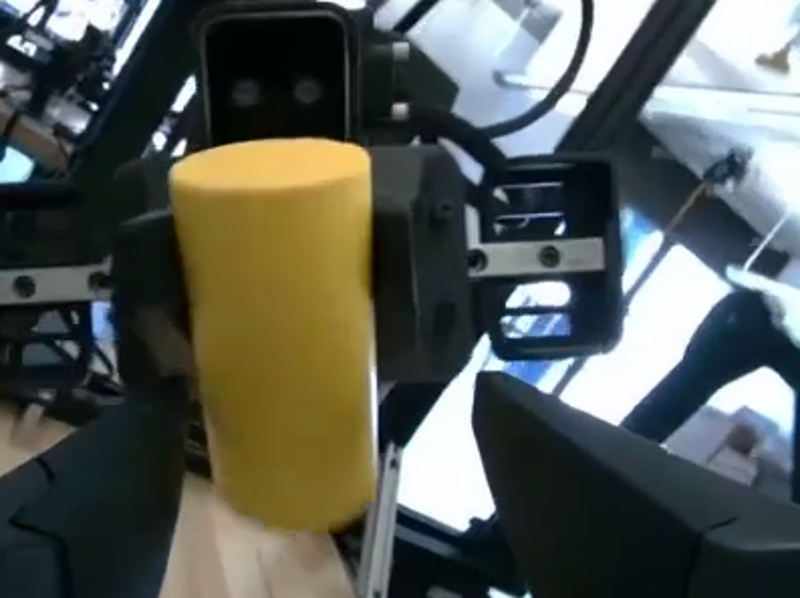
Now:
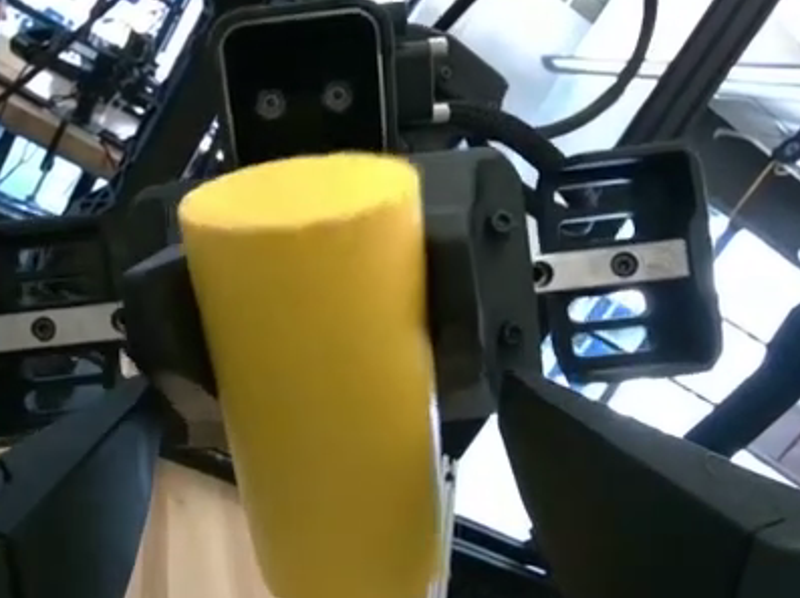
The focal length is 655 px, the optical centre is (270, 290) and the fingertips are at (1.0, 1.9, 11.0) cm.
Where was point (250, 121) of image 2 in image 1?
[226, 107]
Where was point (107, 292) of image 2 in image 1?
[84, 256]
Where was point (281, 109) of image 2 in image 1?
[255, 98]
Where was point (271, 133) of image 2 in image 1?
[243, 120]
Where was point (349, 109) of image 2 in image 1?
[318, 102]
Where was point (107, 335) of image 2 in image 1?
[83, 295]
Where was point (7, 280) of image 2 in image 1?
out of view
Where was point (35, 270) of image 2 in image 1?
[18, 232]
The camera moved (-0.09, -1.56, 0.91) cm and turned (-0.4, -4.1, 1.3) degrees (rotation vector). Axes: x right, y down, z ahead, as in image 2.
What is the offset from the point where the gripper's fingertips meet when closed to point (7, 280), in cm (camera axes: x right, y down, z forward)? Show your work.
Same point in image 1: out of view, so can't triangulate
Estimated depth ~ 17.3 cm
Right of the camera = (x - centre x) * depth / focal length = (7 - 270) * 17.3 / 655 = -6.9 cm
Down from the camera = (y - centre y) * depth / focal length = (280 - 290) * 17.3 / 655 = -0.3 cm
From the fingertips = (right, down, depth) - fingertips = (-6.9, -0.3, 17.3) - (1.0, 1.9, 11.0) = (-7.9, -2.2, 6.3) cm
Is that point where the fingertips would close? no
